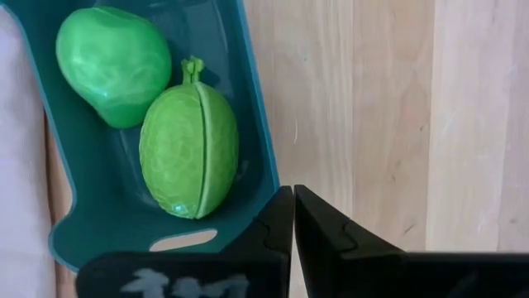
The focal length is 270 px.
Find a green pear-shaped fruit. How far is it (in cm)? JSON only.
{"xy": [190, 135], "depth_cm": 11.6}
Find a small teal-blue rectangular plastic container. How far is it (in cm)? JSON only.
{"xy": [116, 222], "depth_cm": 14.3}
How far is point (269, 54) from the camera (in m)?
0.15
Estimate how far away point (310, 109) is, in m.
0.16
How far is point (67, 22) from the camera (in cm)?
11.2
